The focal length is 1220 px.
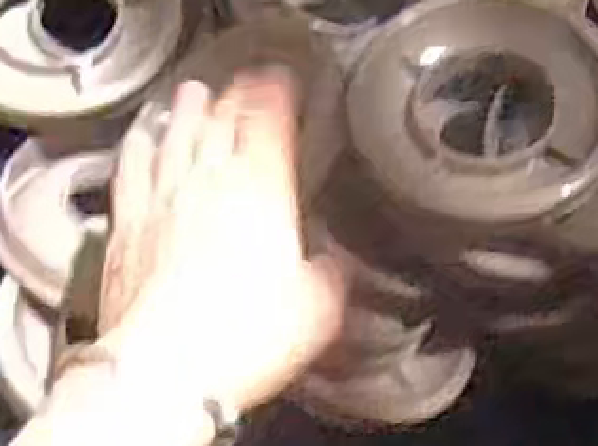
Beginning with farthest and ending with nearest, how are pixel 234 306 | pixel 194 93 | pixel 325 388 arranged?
pixel 325 388 → pixel 194 93 → pixel 234 306

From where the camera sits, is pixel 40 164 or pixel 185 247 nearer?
pixel 185 247

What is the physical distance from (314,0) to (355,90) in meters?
0.15

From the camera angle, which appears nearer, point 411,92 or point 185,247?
point 185,247

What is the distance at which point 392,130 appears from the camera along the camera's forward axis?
56.3 cm

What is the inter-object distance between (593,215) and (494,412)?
0.13 meters

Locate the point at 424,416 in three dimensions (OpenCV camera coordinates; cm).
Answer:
(6.2, 9.6, 60.2)

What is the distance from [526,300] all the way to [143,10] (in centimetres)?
25.1

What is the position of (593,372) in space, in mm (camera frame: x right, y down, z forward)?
(156, 80, 637)

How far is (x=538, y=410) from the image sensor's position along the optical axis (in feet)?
2.10

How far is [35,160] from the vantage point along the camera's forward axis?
61.6 centimetres

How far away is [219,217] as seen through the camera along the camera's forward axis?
0.44 m

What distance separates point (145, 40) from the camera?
0.64 metres

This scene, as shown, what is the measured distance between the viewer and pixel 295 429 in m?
0.61

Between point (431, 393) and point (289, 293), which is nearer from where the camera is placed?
point (289, 293)

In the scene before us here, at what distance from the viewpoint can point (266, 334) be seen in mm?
415

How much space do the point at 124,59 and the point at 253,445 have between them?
20.6cm

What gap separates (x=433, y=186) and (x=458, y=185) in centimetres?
1.1

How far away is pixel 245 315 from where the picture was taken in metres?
0.42

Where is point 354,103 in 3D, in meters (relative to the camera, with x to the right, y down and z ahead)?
(0.026, -0.056, 0.564)

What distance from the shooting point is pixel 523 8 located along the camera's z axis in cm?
57.3

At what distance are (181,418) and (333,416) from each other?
22.3 centimetres

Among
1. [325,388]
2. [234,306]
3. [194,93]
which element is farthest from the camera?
[325,388]
